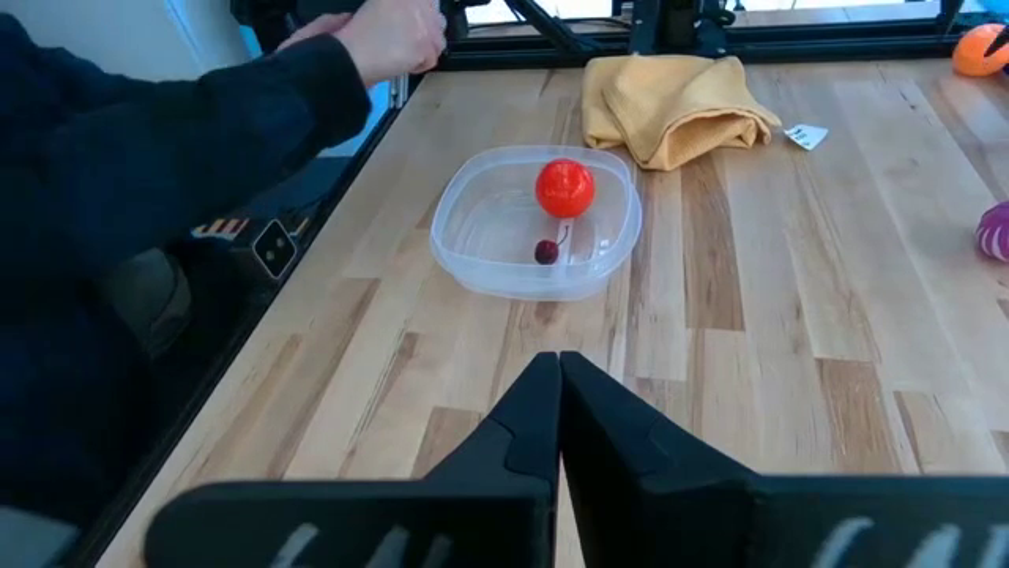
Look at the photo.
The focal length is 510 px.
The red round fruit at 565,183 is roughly 5 cm across.
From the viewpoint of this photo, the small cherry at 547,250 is 45 cm away.
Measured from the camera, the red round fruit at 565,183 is 46 cm away.
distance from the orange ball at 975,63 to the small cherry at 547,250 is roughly 58 cm
